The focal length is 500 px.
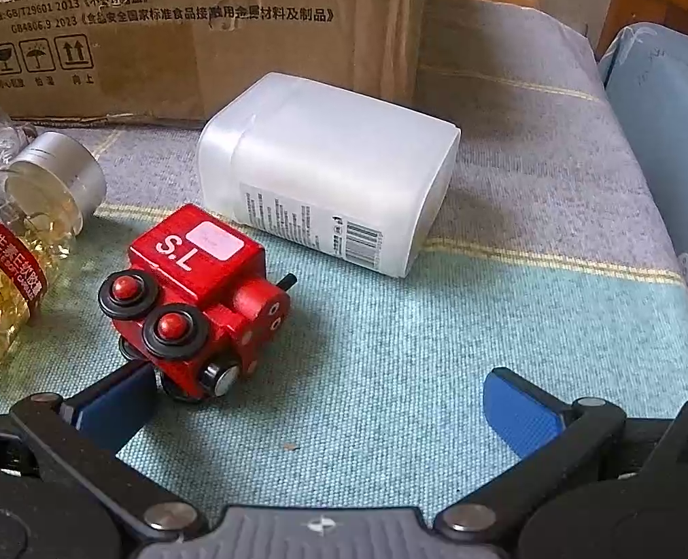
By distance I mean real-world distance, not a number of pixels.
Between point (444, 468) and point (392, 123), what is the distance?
12.0 centimetres

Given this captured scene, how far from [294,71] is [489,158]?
0.103 metres

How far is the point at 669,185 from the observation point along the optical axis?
603 mm

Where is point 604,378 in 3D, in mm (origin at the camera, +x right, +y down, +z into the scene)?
(93, 36, 162)

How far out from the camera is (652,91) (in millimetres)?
665

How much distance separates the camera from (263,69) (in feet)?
0.686

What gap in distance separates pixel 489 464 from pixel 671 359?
3.58 inches

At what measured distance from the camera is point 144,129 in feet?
0.783

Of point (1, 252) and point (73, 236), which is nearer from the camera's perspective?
point (1, 252)

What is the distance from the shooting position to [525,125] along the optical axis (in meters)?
0.261

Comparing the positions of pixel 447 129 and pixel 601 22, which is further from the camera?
pixel 601 22

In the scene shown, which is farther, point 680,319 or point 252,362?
point 680,319

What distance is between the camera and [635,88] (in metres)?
0.725

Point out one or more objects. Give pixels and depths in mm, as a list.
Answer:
- white plastic container (331, 166): 166 mm
- red toy train (196, 296): 139 mm
- silver cap (66, 171): 164 mm
- box (202, 37): 198 mm

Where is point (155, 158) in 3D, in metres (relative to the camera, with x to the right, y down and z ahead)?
(-0.089, -0.057, 0.224)

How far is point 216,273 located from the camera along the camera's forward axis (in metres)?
0.145

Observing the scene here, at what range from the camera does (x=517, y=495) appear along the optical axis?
0.208ft

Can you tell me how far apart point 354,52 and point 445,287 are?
4.11 inches
